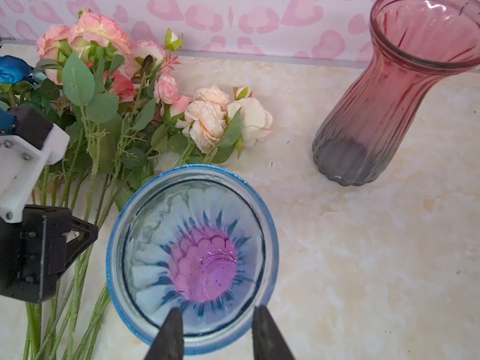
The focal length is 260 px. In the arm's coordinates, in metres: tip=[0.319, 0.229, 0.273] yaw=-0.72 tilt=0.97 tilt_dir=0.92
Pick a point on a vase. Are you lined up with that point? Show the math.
Vase: at (435, 31)
Where the gripper would land, going straight down: (223, 322)
Error right in the image ≈ 0.205 m
Error up in the image ≈ 0.223 m
Image right, in the arm's axes = (cos(yaw), sin(yaw)) = (cos(-0.72), sin(-0.72)) = (0.752, -0.659)
Image up, in the arm's axes = (-sin(yaw), cos(yaw)) = (0.659, 0.752)
Move = error right × image right + error up × image up = 0.205 × (0.752, -0.659) + 0.223 × (0.659, 0.752) = (0.301, 0.033) m
Target = tip + move = (0.319, 0.229) + (0.301, 0.033) = (0.620, 0.262) m
Distance to move = √(0.301² + 0.033²) = 0.303 m
Lined up (within 0.02 m)? 0.303 ≥ 0.02, so no
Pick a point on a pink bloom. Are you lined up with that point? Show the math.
Pink bloom: at (94, 28)
Where the gripper would land, going straight down: (223, 322)
Error right in the image ≈ -0.160 m
Error up in the image ≈ 0.313 m
Image right, in the arm's axes = (cos(yaw), sin(yaw)) = (cos(-0.72), sin(-0.72)) = (0.752, -0.659)
Image up, in the arm's axes = (-sin(yaw), cos(yaw)) = (0.659, 0.752)
Move = error right × image right + error up × image up = -0.160 × (0.752, -0.659) + 0.313 × (0.659, 0.752) = (0.086, 0.341) m
Target = tip + move = (0.319, 0.229) + (0.086, 0.341) = (0.405, 0.570) m
Distance to move = √(0.086² + 0.341²) = 0.352 m
Lined up (within 0.02 m)? 0.352 ≥ 0.02, so no
